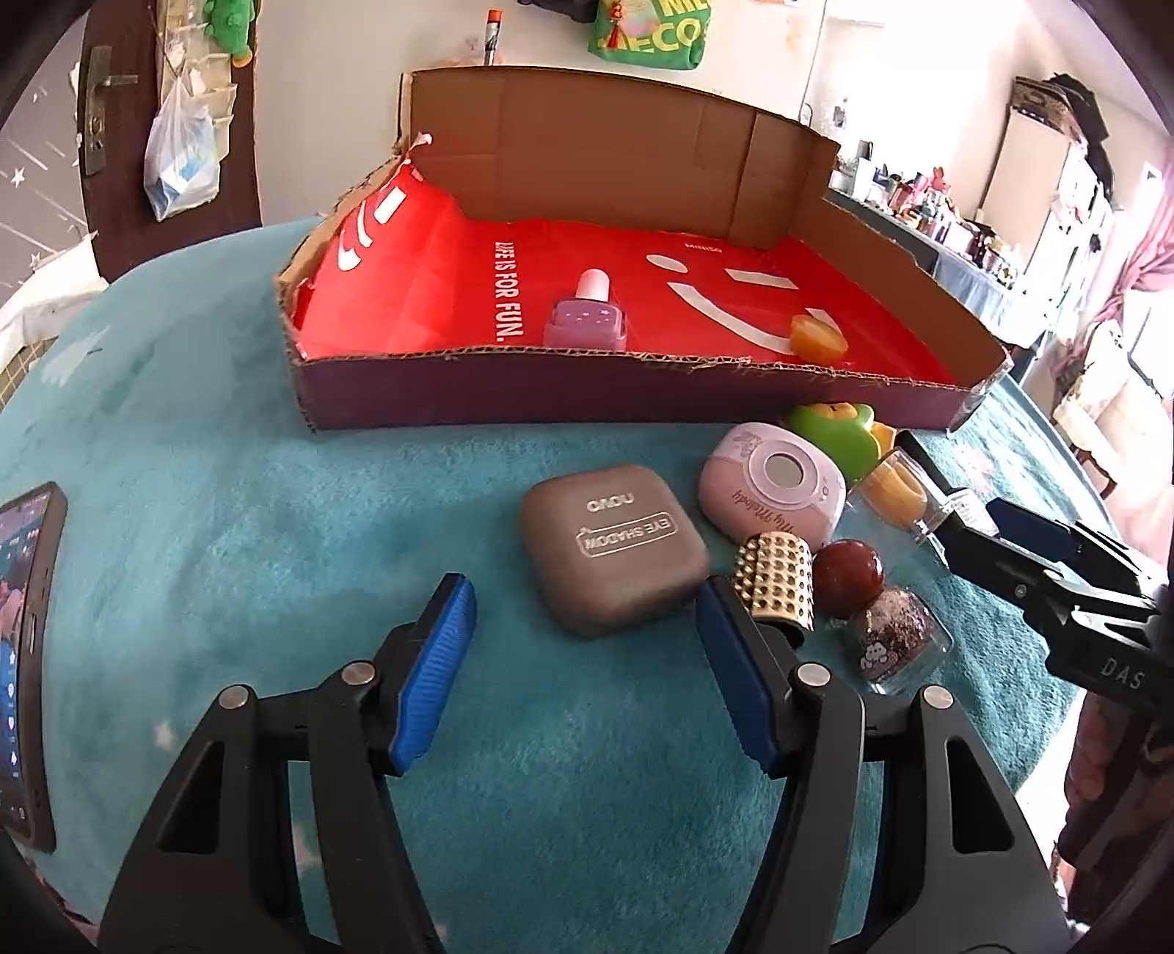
Horizontally speaking, is the red ball between the pink nail-polish bottle seen at (x=587, y=323) and the right edge of the image? -> yes
If I'm looking into the lens and want the red ball moved next to the pink nail-polish bottle seen at (x=587, y=323), do I move it to my left or right? -> right
